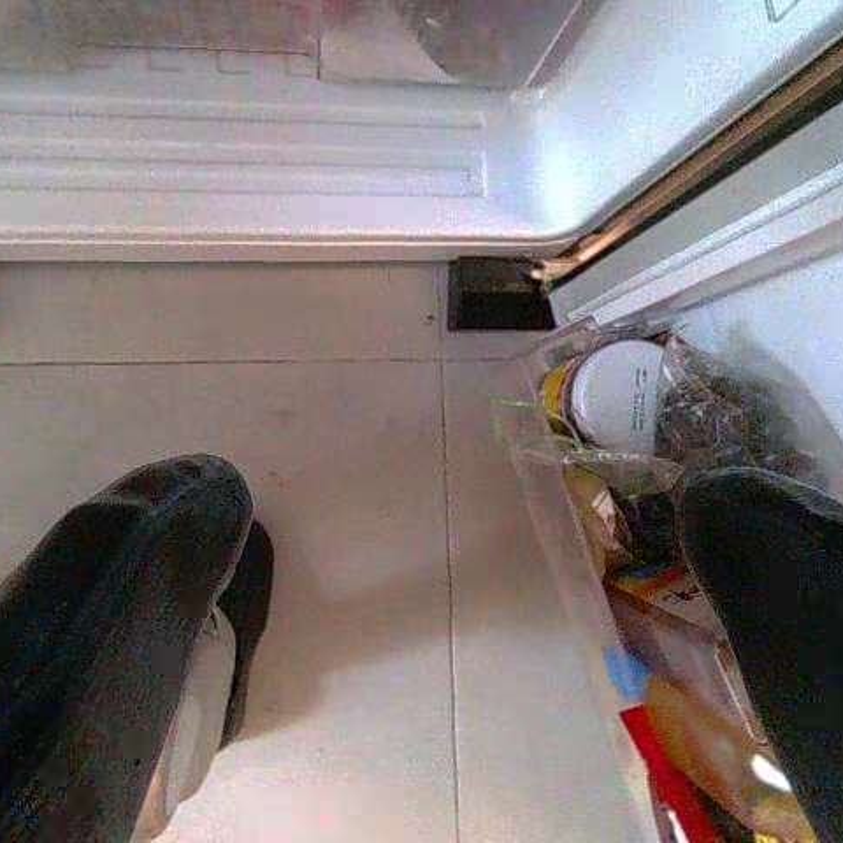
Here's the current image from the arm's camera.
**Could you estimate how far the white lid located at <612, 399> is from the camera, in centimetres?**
The camera is 38.3 cm from the white lid located at <612, 399>.

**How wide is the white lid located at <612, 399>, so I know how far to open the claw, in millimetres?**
roughly 45 mm

